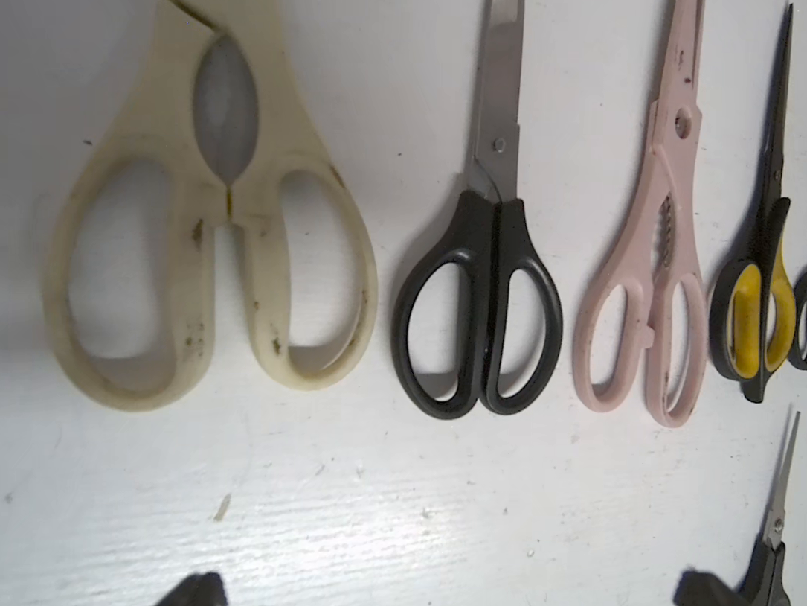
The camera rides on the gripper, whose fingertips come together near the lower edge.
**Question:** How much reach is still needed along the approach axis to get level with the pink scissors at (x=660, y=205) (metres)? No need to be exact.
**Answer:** 0.15

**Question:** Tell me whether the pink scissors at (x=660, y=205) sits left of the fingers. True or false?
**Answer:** False

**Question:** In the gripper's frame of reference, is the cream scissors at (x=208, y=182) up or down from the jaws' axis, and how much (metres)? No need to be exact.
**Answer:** 0.06 up

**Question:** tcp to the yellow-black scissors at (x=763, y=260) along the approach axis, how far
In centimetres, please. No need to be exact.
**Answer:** 17

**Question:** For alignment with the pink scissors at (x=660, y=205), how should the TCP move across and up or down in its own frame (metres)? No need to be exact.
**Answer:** 0.09 right, 0.03 up

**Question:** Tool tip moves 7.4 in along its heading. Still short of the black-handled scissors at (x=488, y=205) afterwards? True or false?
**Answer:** False

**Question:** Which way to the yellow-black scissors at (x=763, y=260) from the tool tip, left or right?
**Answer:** right

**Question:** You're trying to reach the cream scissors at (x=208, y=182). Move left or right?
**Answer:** left

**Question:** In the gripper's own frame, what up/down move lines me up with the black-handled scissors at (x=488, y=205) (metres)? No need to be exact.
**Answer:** 0.04 up

